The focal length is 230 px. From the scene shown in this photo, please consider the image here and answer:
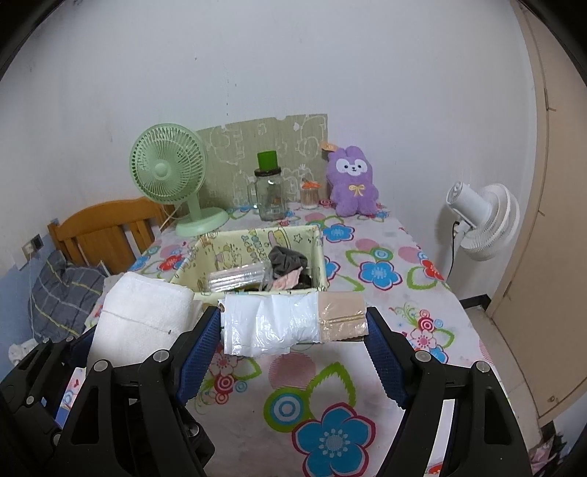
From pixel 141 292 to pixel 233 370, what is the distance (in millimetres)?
186

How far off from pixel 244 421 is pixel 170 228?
2.106 feet

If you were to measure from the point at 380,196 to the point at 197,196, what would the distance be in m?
0.599

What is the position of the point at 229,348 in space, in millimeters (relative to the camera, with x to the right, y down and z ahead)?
(-32, 49, 105)

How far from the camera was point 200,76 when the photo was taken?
50.6cm

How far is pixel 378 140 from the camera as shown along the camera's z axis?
62.4cm

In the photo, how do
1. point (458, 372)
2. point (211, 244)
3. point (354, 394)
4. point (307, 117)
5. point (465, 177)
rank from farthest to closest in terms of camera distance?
1. point (465, 177)
2. point (307, 117)
3. point (211, 244)
4. point (354, 394)
5. point (458, 372)

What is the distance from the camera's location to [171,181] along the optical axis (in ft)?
1.548

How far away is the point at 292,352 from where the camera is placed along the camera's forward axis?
10.74 inches

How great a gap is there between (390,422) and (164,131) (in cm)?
65.6

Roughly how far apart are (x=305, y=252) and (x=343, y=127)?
472 millimetres

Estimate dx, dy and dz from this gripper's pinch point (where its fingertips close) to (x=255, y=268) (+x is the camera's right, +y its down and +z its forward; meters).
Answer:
(-0.056, -0.010, 0.215)

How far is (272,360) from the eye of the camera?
26.6cm

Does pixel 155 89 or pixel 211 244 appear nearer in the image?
pixel 211 244

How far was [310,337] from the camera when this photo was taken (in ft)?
0.362

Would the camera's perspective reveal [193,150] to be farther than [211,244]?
Yes

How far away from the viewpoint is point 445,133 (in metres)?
0.584

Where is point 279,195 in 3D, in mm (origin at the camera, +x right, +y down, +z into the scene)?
(-34, -150, 593)

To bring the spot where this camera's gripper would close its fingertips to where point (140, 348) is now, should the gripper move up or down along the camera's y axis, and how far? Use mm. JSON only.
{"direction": "down", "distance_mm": 19}

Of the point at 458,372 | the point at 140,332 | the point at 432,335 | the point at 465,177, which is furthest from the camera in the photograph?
the point at 465,177

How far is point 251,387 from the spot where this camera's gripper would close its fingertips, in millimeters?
171

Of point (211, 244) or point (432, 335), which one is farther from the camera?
point (211, 244)

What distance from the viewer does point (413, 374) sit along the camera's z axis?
0.064 metres

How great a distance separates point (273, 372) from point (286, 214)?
466 millimetres

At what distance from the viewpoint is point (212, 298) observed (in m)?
0.234

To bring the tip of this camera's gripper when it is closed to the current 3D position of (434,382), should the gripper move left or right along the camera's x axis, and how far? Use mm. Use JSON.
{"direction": "right", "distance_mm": 46}

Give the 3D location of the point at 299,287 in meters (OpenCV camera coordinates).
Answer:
(0.010, 0.047, 0.290)
